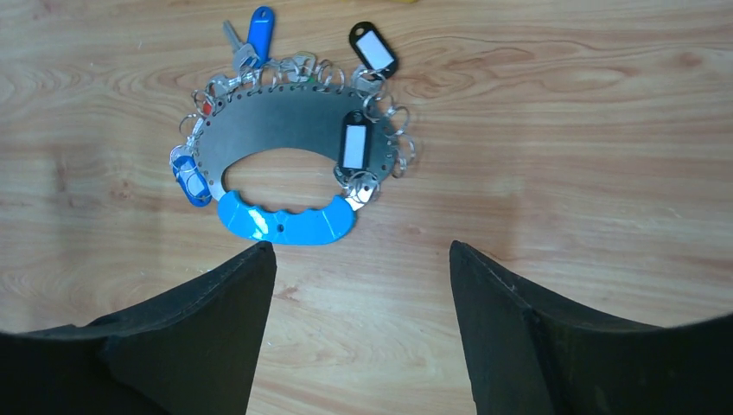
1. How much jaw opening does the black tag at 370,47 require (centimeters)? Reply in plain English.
roughly 2.1 centimeters
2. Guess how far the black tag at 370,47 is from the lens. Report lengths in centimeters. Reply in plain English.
Looks like 26.2 centimeters.
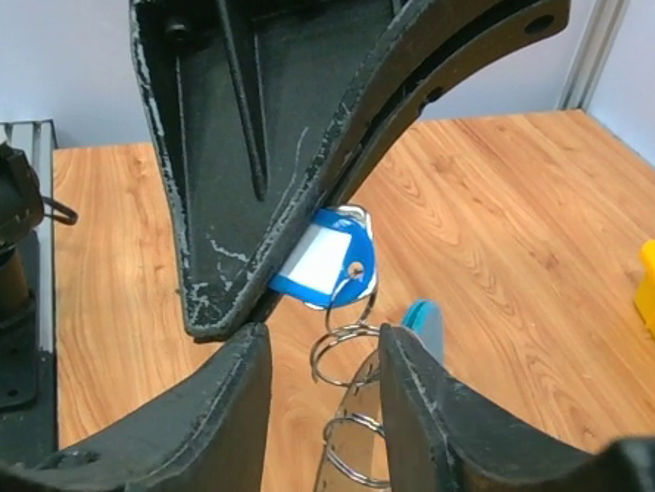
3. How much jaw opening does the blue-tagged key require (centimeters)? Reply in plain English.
roughly 2.0 centimeters
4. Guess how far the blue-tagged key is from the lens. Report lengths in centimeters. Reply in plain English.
Looks like 14.6 centimeters.
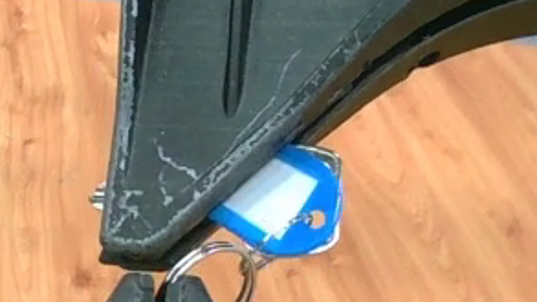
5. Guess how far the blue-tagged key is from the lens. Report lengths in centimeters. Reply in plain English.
Looks like 15.7 centimeters.
